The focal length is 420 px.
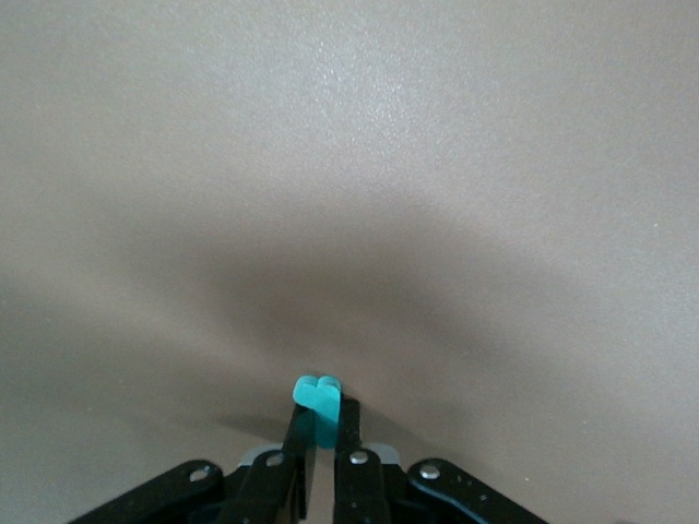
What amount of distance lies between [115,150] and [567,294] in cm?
16.2

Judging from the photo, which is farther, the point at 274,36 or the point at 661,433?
the point at 661,433

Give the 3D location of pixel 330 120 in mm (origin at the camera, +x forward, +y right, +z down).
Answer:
(138, -7, -48)

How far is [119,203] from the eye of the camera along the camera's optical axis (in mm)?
142

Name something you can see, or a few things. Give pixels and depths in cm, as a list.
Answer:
- teal letter (319,394): 14.9 cm

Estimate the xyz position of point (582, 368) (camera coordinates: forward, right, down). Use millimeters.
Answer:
(155, 85, 37)

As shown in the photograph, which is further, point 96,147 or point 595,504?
point 595,504

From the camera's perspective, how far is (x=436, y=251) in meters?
0.15

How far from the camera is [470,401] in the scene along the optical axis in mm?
157

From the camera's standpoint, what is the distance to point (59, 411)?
0.16m

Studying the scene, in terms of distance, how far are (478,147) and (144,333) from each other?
13.3cm

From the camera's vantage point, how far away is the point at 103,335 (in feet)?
0.50

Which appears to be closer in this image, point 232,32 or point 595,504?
point 232,32

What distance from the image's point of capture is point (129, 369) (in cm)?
15.4

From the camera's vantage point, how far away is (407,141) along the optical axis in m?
0.14

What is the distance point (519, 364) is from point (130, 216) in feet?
0.48

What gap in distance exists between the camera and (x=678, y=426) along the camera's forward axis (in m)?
0.16

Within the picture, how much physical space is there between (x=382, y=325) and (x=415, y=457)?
55mm
